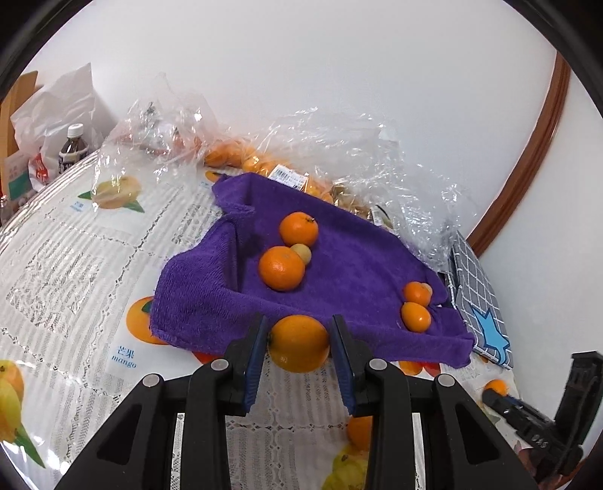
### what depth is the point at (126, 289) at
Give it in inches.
approximately 5.3 inches

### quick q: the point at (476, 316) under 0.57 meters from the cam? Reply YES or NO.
YES

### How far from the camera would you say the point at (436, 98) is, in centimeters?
approximately 36.1 centimeters

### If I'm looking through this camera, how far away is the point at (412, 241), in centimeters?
approximately 37.0 centimeters

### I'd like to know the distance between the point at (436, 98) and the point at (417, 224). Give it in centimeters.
approximately 32.2 centimeters

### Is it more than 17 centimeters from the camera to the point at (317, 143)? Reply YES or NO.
YES

